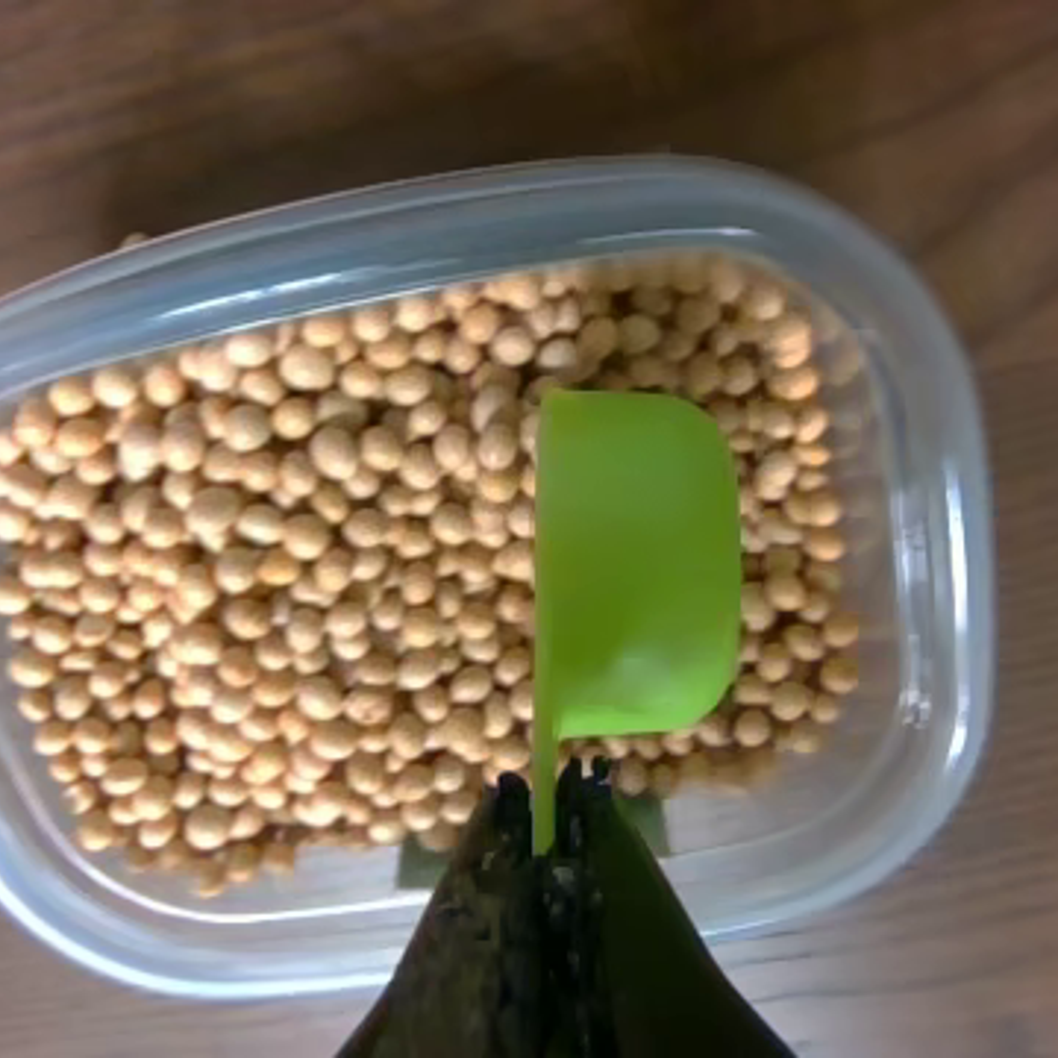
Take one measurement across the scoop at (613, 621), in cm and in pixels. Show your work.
True size ≈ 2.4 cm
Endpoints: (537, 621), (740, 623)
Apparent size = sqrt((740 - 537)^2 + (623 - 621)^2) = 203 px
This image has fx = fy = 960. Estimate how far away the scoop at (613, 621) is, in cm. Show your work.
Distance from the camera = focal length * true size / apparent size = 960 * 2.4 / 203 = 11.3 cm
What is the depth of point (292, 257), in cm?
11.8
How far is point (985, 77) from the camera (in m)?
0.171
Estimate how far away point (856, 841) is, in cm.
14.6
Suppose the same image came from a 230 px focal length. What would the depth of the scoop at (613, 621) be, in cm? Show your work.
Distance from the camera = focal length * true size / apparent size = 230 * 2.4 / 203 = 2.7 cm
